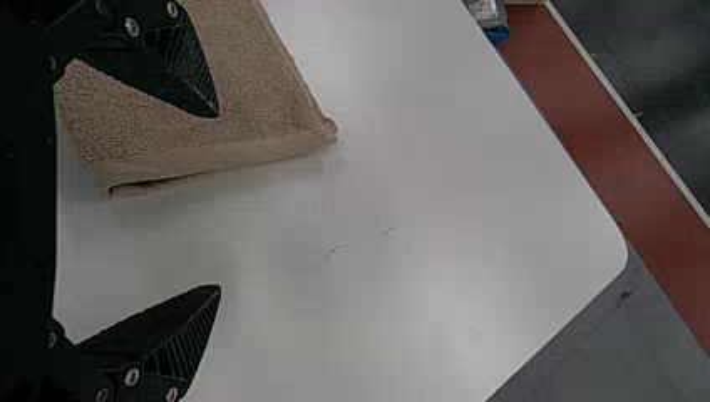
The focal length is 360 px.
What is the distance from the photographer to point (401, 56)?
371 mm

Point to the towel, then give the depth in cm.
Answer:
(252, 82), 27.5 cm

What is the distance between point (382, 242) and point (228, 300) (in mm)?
114

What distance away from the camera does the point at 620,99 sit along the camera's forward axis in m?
2.471

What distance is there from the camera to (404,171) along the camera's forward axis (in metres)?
0.308

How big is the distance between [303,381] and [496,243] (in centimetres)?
19.6

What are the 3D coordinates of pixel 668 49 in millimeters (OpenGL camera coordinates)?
(2894, 1407, -3384)

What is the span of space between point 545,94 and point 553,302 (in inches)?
85.54

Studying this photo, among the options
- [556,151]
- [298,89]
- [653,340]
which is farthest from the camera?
[653,340]

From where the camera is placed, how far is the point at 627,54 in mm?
2911

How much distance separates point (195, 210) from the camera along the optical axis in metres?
0.226

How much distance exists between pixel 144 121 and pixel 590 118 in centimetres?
260.4

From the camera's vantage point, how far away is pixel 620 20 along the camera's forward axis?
10.472ft

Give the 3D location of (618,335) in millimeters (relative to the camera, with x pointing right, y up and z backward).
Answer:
(1085, -573, -1513)

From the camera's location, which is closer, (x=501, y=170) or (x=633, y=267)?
(x=501, y=170)

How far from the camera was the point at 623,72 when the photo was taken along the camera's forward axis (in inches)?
106.79

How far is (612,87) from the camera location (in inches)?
98.59

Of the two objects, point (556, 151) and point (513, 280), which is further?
point (556, 151)
